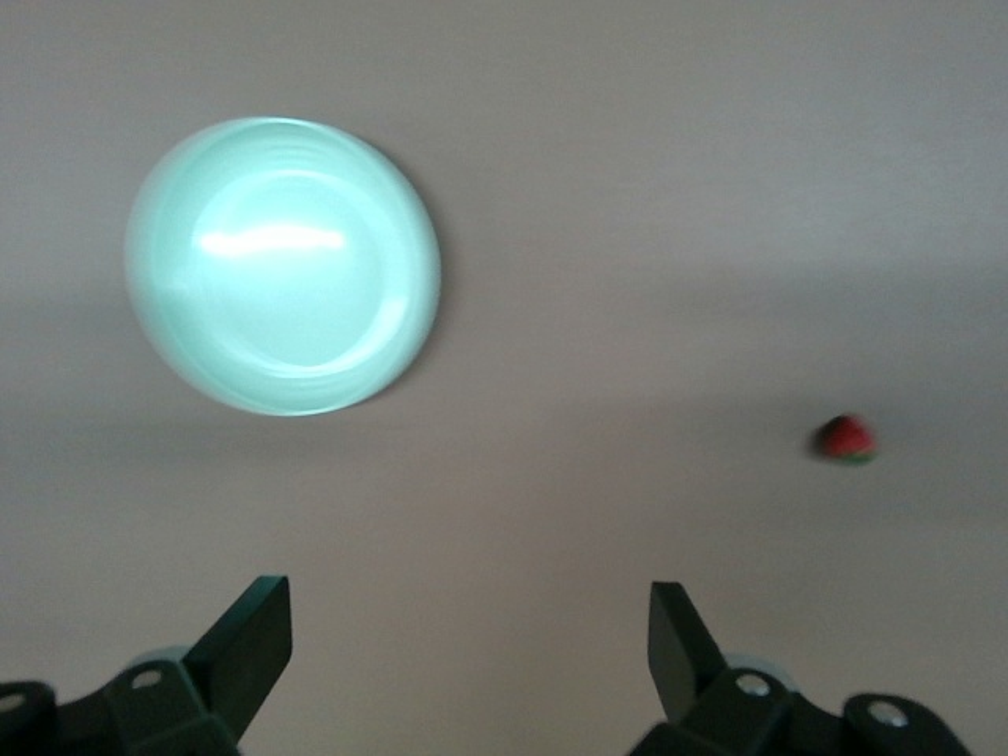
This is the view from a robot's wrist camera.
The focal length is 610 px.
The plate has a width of 0.227m.
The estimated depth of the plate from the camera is 0.429m.
